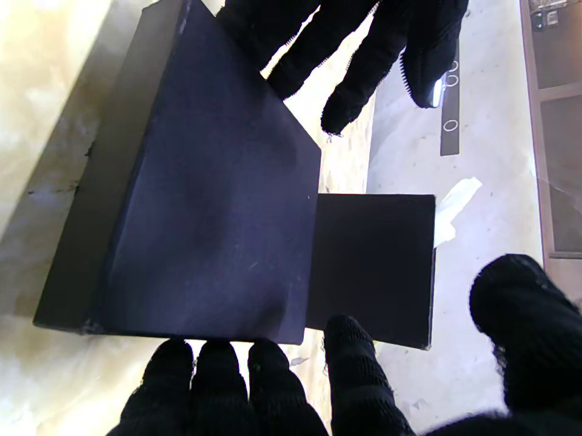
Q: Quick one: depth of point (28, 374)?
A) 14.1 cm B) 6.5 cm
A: A
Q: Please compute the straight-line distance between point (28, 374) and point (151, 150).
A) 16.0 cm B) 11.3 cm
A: B
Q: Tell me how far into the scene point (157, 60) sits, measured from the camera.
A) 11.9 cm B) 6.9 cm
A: A
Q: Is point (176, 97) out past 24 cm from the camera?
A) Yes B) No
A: B
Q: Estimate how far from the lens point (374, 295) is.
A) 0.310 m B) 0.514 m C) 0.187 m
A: A
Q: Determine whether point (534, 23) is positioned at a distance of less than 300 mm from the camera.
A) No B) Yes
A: A
